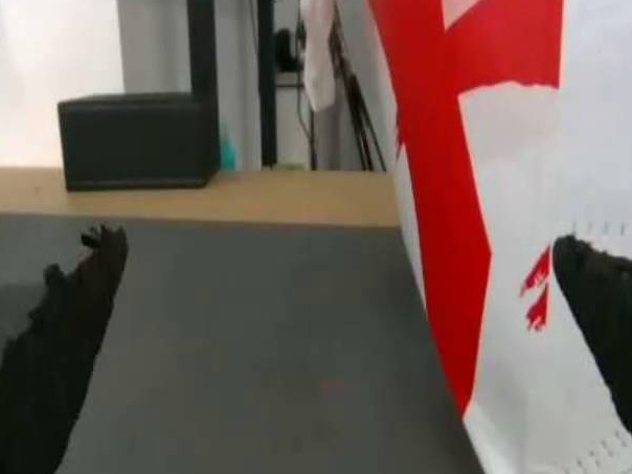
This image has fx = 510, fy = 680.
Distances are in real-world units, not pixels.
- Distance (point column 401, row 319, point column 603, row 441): 0.210 m.
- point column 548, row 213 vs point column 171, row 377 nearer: Point column 548, row 213.
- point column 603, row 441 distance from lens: 0.198 m.
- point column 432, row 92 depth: 0.206 m.
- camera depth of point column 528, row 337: 0.201 m.
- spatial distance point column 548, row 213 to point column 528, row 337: 0.037 m.
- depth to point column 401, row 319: 0.402 m.
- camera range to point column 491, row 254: 0.203 m.
